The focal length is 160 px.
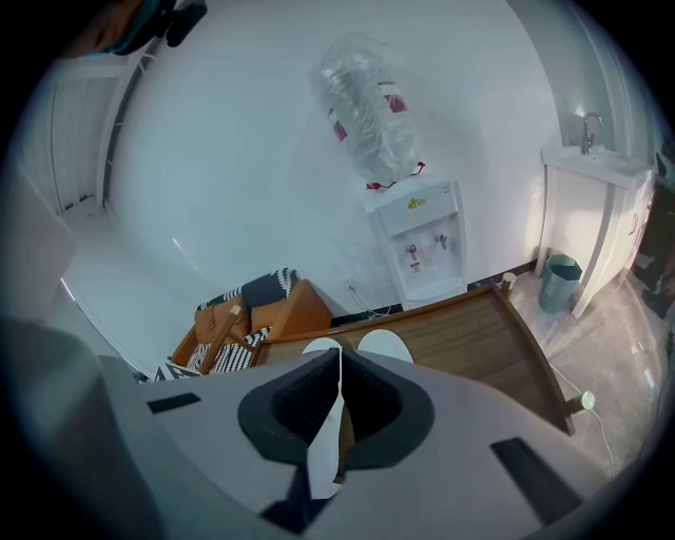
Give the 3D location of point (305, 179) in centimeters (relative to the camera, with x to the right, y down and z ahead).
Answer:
(-16.7, -43.1, 67.7)

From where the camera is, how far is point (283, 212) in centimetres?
78.7

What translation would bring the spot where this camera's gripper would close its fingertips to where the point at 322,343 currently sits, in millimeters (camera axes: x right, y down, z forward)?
(-37, 118, 250)

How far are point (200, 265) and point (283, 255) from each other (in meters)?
0.880

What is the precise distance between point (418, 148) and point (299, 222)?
634 mm

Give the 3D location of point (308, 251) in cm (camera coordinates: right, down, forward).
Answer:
(-18.9, -11.6, 90.9)

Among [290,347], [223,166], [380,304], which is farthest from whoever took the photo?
[380,304]

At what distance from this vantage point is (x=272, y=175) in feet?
2.226

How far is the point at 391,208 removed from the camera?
429 mm

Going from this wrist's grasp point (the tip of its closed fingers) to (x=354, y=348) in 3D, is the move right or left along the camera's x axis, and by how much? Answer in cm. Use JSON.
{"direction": "right", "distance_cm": 3.7}

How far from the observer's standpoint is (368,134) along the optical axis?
1.182ft

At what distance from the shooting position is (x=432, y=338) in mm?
257

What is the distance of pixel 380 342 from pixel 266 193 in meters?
0.844

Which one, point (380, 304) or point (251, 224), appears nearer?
point (251, 224)

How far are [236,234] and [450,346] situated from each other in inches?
45.53

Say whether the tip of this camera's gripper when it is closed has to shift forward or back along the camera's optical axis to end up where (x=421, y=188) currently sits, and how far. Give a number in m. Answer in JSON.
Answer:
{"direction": "forward", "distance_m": 0.284}

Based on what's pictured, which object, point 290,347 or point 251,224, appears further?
point 251,224

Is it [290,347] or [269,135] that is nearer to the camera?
[290,347]

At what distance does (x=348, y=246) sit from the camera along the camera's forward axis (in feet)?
2.795

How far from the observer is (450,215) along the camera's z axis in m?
0.423

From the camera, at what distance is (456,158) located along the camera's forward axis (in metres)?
0.517

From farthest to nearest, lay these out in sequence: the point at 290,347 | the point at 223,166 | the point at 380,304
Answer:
the point at 380,304, the point at 223,166, the point at 290,347

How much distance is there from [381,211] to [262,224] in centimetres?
70.6

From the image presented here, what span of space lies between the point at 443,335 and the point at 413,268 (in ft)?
1.173

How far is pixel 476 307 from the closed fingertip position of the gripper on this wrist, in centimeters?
30.5

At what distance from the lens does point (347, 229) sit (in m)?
0.796

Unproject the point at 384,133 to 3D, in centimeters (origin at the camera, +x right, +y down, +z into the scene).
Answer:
(11.8, -37.6, 34.5)
